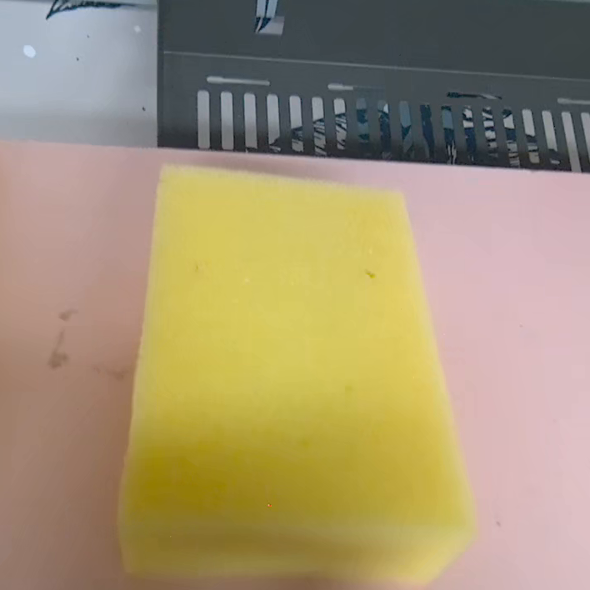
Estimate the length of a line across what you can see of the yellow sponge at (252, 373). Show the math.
Physical size ≈ 6.8 cm
Endpoints: (138, 368), (443, 383)
Apparent size = √((443 − 138)² + (383 − 368)²) = 305 px
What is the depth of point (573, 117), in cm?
37.0
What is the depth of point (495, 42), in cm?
34.5
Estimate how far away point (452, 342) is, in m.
0.174
